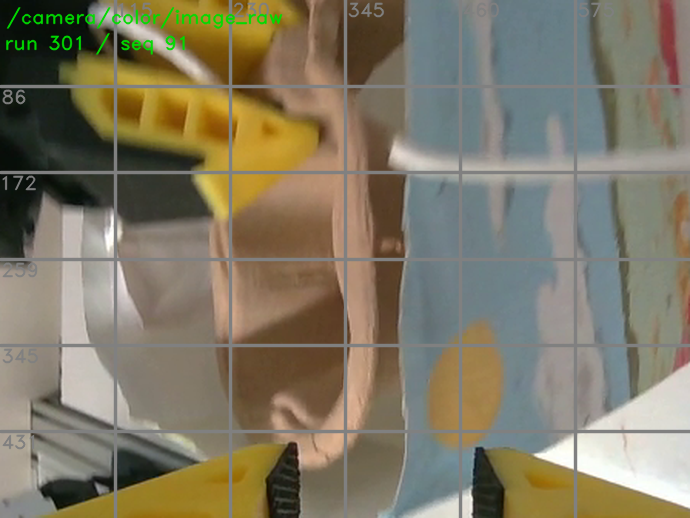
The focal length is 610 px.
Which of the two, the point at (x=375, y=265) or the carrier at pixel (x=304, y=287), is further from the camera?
carrier at pixel (x=304, y=287)
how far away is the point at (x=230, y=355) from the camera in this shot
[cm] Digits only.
20.9
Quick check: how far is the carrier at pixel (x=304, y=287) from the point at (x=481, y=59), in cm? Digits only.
10.1
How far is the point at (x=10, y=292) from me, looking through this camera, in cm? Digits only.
79.9
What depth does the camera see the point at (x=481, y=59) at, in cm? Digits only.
13.8
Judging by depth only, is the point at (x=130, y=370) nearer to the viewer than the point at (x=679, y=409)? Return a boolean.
true
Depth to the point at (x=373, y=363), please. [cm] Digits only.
13.6
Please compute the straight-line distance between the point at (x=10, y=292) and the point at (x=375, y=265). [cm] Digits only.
80.3
